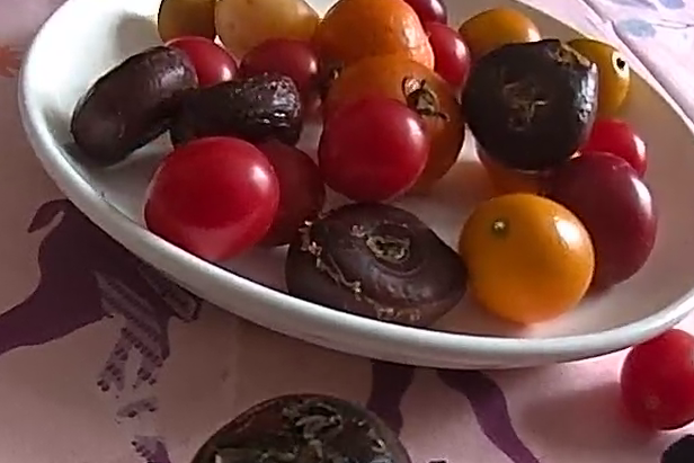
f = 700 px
<question>If someone accidentally deleted half the image and the red tomato near <213, 192> vanished, which half went, right or left?
Options: left | right</question>
<answer>left</answer>
<question>Turning the picture a quarter turn counterclockwise, is the cherry tomato near <375, 147> then above or below the red tomato near <213, 192>?
Options: above | below</question>
<answer>above</answer>
